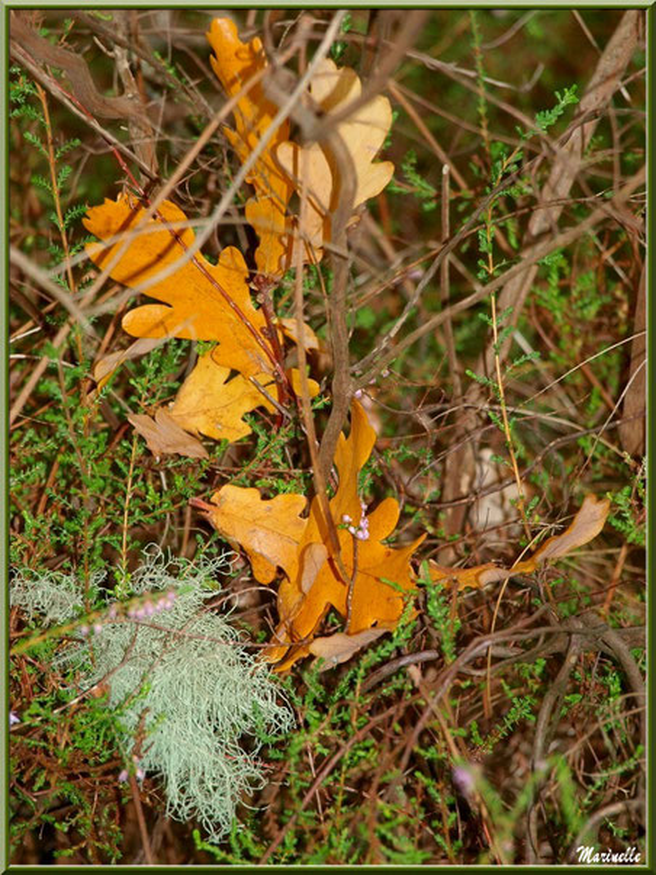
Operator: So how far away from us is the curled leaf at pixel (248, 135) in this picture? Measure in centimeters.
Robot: 46.6
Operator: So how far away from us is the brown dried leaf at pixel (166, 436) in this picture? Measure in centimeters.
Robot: 49.3
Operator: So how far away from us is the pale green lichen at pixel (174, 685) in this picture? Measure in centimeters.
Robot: 47.6
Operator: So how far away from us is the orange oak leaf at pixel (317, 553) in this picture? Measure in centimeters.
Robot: 46.9
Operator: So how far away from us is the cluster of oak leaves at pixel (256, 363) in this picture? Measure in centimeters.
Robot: 49.5
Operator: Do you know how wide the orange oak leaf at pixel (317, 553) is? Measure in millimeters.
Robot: 54
